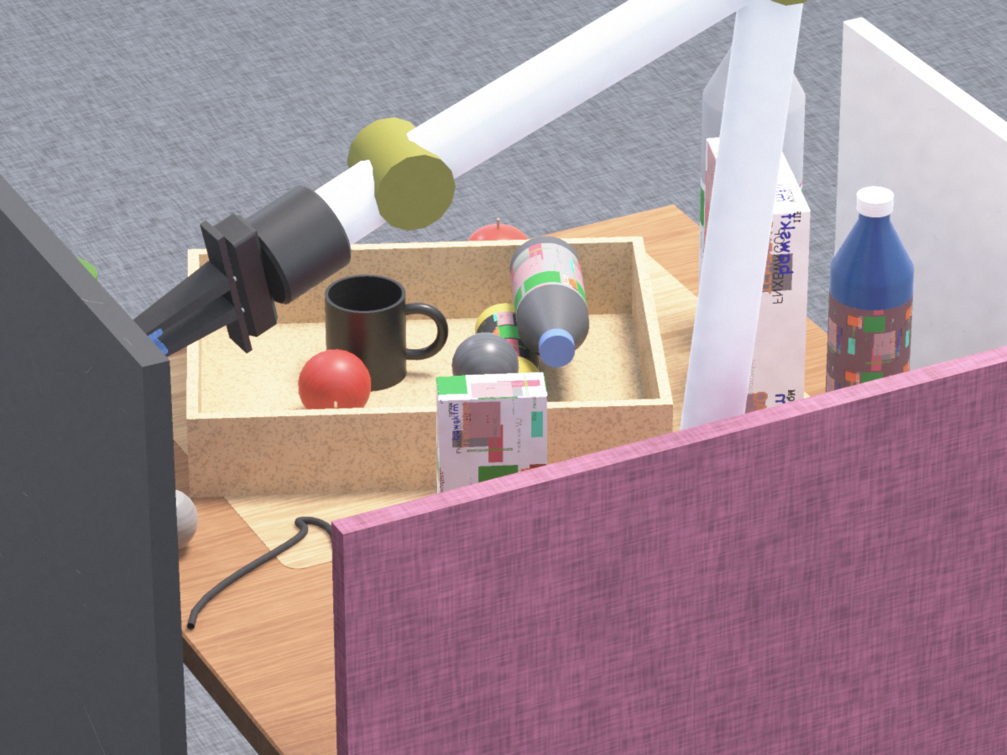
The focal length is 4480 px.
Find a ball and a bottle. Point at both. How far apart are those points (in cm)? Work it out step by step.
Ball: pixel (484, 356), depth ≈ 373.4 cm
Bottle: pixel (549, 299), depth ≈ 379.1 cm
Gap across the image ≈ 7.3 cm
Depth gap = 379.1 - 373.4 = 5.7 cm
Straight-line distance = sqrt(gap across the image^2 + depth gap^2) = sqrt(7.3^2 + 5.7^2) = 9.3 cm
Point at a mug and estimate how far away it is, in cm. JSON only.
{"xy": [377, 325], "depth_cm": 382.7}
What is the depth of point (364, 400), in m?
3.79
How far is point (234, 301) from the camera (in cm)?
322.6
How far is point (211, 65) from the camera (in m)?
6.26
